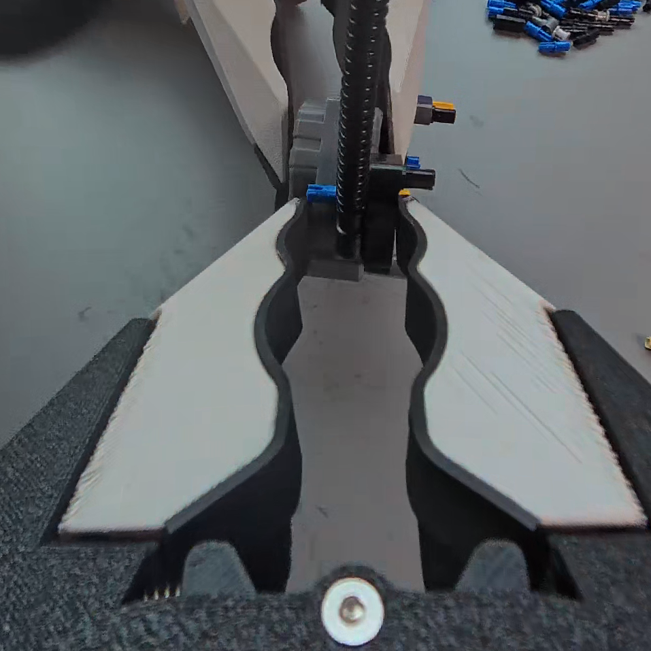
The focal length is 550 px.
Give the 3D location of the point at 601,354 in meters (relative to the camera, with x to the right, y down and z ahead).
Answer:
(0.044, 0.004, 0.085)

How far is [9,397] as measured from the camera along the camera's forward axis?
0.205 meters

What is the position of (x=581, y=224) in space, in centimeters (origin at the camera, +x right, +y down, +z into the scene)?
(11.6, -4.8, 23.6)

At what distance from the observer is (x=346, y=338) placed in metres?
0.216

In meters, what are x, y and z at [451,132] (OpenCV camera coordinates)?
(0.061, -0.095, 0.251)

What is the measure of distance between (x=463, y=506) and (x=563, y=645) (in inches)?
0.82

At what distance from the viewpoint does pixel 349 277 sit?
0.509 ft

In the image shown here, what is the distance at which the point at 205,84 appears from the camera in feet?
0.838

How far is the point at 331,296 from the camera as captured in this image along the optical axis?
0.221 meters

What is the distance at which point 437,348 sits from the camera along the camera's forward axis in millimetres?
92

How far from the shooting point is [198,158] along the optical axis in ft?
0.793

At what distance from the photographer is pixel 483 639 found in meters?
0.053

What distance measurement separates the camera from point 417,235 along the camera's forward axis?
0.117 meters
